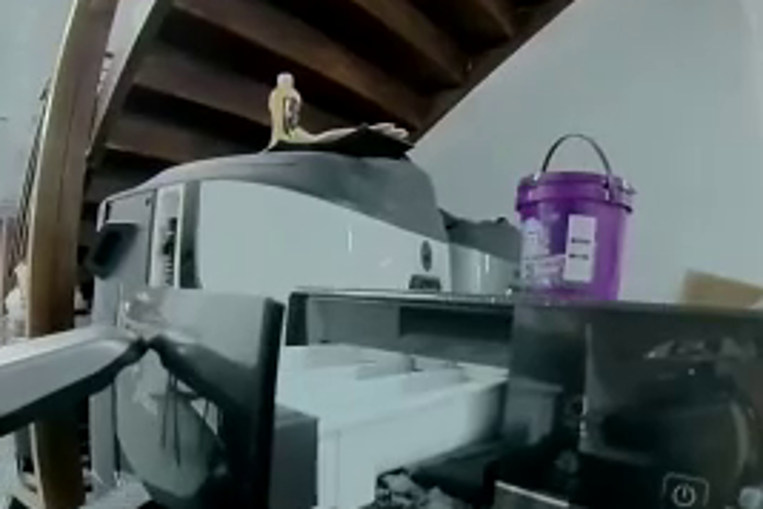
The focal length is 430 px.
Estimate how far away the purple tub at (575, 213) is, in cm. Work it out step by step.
True size ≈ 14.1 cm
Edge pixels: (521, 217), (627, 217)
Size in pixels = 627 − 521 = 106 px
Depth = focal length × true size ÷ size in pixels = 430 × 14.1 ÷ 106 = 57.2 cm
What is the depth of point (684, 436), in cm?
15.3
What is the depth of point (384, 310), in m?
0.28
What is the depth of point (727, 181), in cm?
127.6
